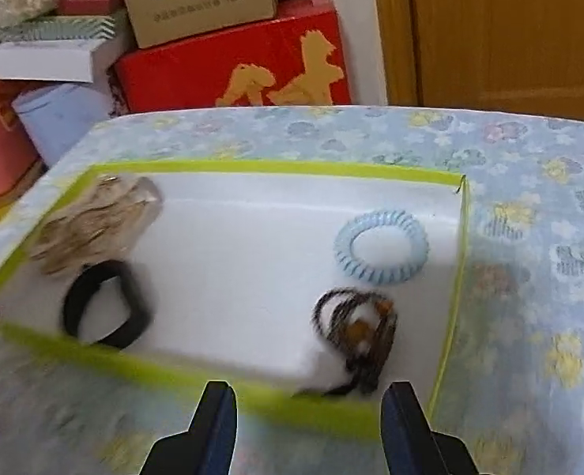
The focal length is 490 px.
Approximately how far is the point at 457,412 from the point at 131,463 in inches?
5.73

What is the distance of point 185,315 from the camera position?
249 millimetres

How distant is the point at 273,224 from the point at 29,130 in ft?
2.188

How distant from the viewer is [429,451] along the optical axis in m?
0.084

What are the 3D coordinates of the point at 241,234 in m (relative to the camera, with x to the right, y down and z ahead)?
(-0.030, -0.002, 0.293)

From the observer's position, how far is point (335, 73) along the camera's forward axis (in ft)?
2.600

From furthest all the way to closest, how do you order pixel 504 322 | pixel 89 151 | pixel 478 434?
pixel 89 151
pixel 504 322
pixel 478 434

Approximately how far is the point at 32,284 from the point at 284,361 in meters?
0.180

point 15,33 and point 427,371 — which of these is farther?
point 15,33

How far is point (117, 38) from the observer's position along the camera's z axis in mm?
718

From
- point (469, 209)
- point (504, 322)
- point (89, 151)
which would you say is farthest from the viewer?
point (89, 151)

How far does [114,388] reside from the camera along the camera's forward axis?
0.228m

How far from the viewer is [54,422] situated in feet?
0.715

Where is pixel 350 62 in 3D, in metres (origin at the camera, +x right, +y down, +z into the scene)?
(0.114, -0.349, 0.924)

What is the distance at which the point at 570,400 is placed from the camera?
0.175 metres

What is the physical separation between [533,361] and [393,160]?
0.585 ft

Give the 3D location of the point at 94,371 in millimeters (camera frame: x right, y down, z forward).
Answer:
(-106, 69, 238)

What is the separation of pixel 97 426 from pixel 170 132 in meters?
0.286

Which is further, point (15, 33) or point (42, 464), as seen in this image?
point (15, 33)

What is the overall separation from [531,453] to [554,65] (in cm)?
95.2

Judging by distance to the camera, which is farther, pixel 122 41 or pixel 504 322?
pixel 122 41

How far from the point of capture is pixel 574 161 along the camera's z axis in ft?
0.965

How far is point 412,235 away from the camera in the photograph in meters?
0.261
